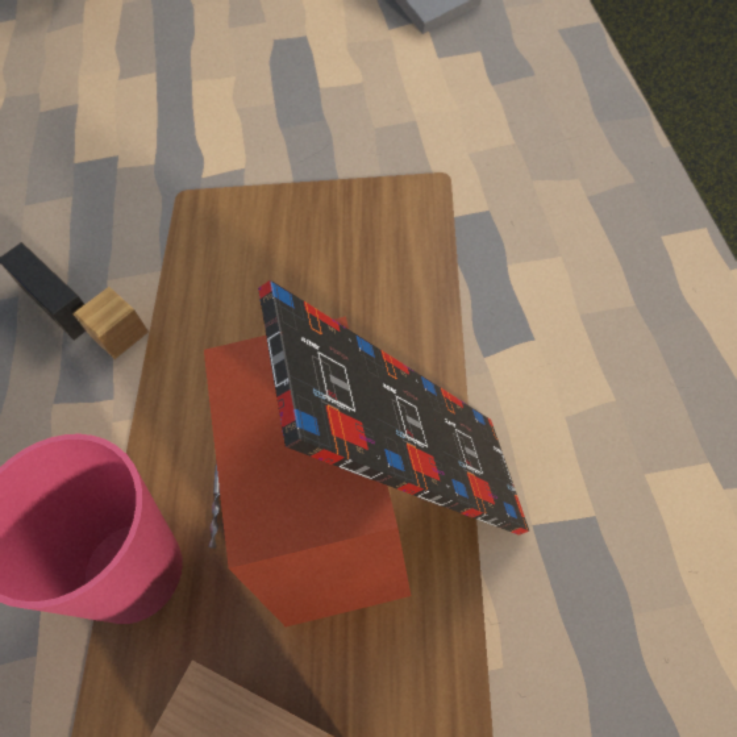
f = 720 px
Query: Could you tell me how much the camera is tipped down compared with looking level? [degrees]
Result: 59°
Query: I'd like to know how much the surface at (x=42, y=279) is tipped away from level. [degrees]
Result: 0°
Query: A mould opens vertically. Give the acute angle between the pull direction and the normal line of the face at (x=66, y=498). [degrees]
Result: 82°
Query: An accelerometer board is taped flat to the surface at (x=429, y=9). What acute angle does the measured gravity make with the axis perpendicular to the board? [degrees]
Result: 17°
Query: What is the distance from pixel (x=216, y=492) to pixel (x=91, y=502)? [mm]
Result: 71mm
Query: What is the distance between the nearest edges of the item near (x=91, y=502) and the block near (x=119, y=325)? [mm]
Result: 119mm
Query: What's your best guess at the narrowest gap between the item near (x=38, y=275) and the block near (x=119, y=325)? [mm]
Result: 7mm
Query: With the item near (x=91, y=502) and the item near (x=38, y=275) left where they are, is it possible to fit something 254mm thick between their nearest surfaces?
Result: No
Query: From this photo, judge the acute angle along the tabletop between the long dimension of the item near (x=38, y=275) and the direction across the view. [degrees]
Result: 44°
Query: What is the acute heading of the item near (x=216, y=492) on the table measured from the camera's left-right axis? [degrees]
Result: 88°
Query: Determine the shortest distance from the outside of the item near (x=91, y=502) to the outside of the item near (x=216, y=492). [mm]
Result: 16mm
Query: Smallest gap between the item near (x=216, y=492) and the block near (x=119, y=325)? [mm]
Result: 113mm
